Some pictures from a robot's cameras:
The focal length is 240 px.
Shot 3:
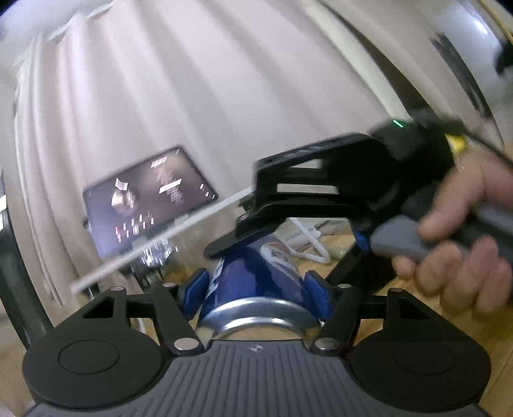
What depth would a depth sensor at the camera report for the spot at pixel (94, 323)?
6 cm.
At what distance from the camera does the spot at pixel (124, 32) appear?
73 cm, roughly.
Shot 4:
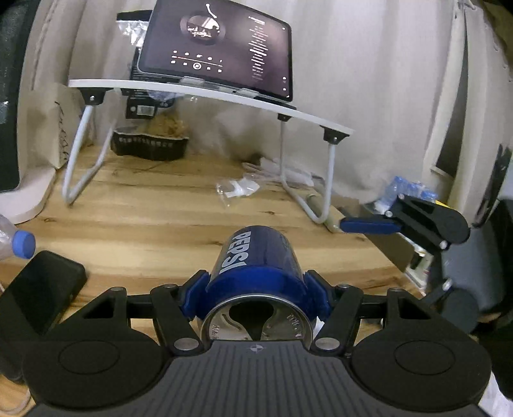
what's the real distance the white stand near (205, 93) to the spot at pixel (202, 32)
About 11 cm, straight-line.
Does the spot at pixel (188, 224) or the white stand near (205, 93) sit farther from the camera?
I think the spot at pixel (188, 224).
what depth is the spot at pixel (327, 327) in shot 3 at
Depth: 7 cm.
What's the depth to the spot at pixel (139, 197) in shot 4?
It's about 41 cm away.
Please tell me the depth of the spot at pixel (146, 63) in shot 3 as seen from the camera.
Close to 74 cm.
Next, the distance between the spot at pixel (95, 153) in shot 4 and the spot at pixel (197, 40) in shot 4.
Around 47 cm.
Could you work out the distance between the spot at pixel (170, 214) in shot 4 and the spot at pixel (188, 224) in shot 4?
Roughly 4 cm.
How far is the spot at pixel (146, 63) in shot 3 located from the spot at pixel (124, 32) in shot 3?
It comes to 30 cm.
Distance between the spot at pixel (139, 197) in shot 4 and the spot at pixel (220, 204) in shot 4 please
Approximately 16 cm.
